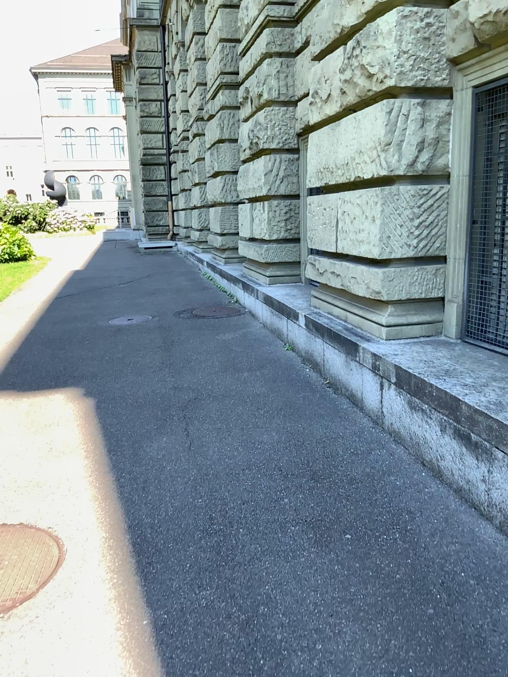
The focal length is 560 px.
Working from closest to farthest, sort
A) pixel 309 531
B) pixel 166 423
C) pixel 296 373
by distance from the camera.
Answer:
1. pixel 309 531
2. pixel 166 423
3. pixel 296 373

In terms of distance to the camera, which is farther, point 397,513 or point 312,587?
point 397,513

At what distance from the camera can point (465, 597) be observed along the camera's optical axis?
2008 millimetres

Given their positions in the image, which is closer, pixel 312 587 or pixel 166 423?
pixel 312 587

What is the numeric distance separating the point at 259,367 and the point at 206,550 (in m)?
2.51

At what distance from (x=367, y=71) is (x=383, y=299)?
1.46 m

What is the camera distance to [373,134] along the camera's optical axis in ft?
12.0

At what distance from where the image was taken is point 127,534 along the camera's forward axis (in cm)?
251

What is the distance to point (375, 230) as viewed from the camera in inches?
143

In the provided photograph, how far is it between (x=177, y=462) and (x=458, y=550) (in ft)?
5.09

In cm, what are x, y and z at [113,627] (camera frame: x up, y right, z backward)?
(-103, -48, -196)

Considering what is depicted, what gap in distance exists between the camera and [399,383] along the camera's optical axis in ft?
10.5

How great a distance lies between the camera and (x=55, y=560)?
2.33 meters

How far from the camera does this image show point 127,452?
3359mm

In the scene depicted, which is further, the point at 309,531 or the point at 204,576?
the point at 309,531

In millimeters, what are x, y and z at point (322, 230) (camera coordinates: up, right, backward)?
(797, 552, -4449)

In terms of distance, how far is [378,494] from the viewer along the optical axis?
2713 millimetres

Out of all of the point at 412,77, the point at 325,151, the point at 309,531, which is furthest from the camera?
the point at 325,151

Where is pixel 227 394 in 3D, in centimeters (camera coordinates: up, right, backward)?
(-47, -19, -423)

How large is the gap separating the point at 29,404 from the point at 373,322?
2610mm

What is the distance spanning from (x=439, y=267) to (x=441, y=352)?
624 millimetres

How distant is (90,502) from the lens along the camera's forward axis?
2789mm

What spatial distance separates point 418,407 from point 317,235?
1981mm
